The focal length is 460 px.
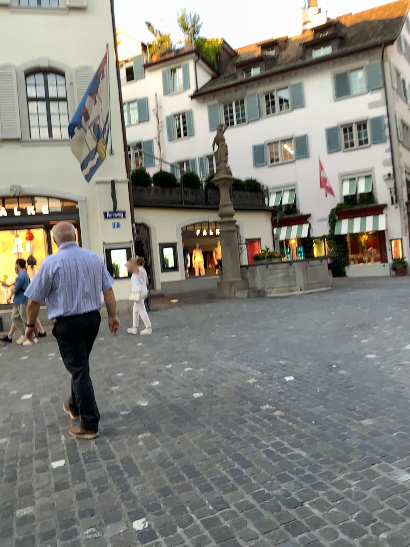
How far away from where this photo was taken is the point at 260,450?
3.03m

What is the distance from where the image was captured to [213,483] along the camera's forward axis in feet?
8.80

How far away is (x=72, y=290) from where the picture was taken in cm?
353

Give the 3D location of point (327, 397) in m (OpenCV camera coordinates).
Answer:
(1.06, 1.12, 3.93)

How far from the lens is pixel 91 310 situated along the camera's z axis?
358 centimetres

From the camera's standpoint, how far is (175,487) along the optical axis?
2670mm

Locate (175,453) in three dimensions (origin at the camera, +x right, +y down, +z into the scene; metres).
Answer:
(-0.20, 1.26, 3.10)

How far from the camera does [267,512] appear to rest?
2.36 m

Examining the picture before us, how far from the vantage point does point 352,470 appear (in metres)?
2.68

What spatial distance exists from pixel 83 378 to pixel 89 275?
80 cm

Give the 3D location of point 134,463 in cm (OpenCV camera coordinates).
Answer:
(-46, 130, 301)

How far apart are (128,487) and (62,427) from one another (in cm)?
135

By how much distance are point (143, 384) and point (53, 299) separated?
170cm

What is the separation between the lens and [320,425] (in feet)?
11.0

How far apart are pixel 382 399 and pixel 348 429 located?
2.35ft

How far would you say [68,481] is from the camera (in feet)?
9.37
